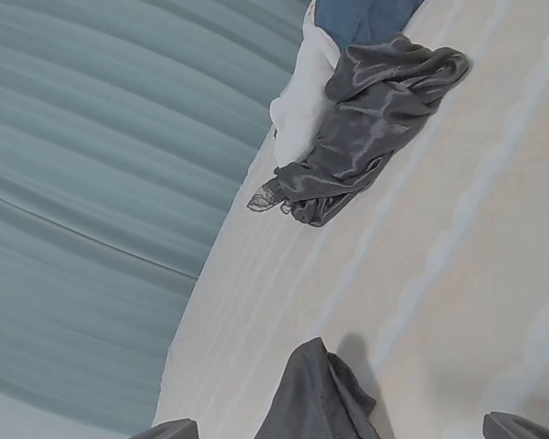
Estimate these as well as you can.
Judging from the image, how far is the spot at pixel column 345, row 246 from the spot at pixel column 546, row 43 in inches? 8.1
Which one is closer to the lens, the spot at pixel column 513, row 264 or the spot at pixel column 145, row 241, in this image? spot at pixel column 513, row 264
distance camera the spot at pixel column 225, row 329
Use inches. 21.0
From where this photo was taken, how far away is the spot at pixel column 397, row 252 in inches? 7.4
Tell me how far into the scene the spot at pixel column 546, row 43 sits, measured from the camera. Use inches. 5.2
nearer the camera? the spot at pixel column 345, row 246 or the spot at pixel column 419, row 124 spot at pixel column 419, row 124
